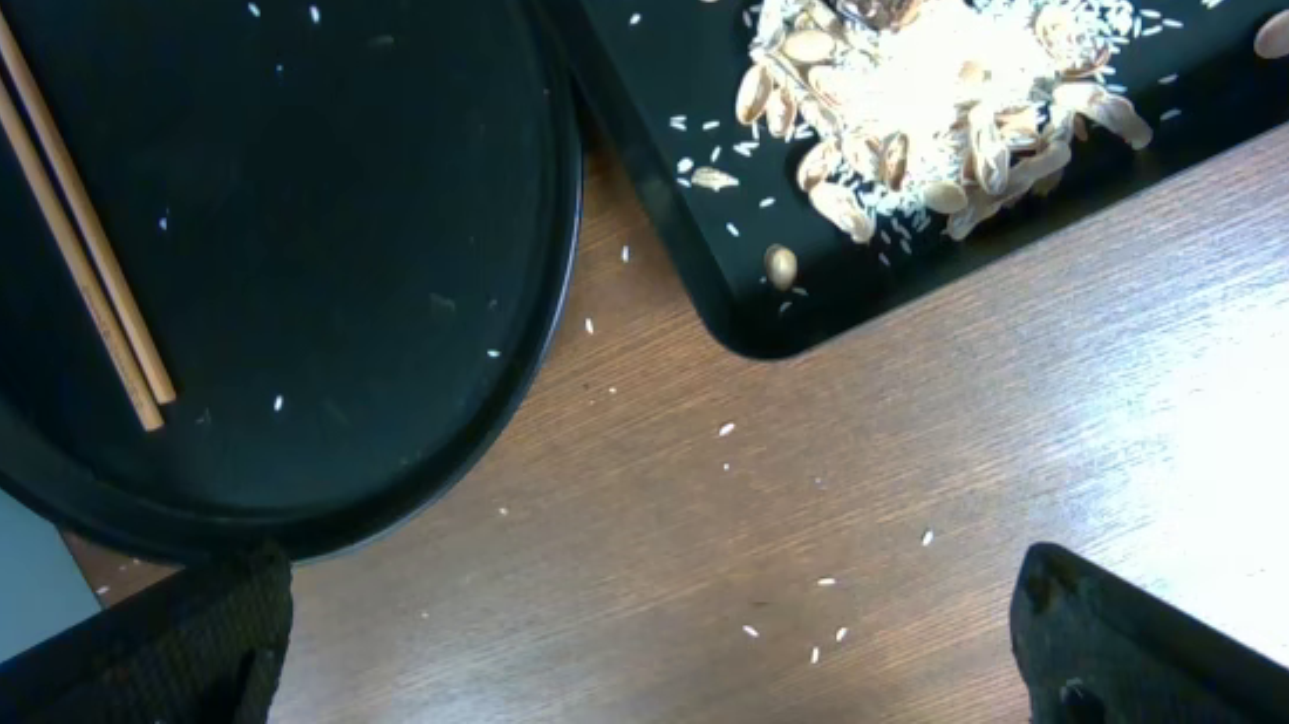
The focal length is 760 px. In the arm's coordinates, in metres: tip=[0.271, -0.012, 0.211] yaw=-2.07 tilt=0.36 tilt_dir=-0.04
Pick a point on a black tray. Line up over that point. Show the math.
Black tray: at (662, 66)
Going straight down, the gripper lands at: (735, 341)
Offset right in the image ≈ -0.031 m
Offset up in the image ≈ 0.104 m
Image right, in the arm's axes = (cos(yaw), sin(yaw)) = (cos(-2.07), sin(-2.07)) = (-0.479, -0.878)
Image up, in the arm's axes = (-sin(yaw), cos(yaw)) = (0.878, -0.479)
Move = offset right · image right + offset up · image up = -0.031 · (-0.479, -0.878) + 0.104 · (0.878, -0.479) = (0.106, -0.023) m
Goal = tip + move = (0.271, -0.012) + (0.106, -0.023) = (0.377, -0.035) m
Length of the move = √(0.106² + (-0.023)²) = 0.108 m
Already lined up (within 0.02 m)? 0.108 ≥ 0.02, so no
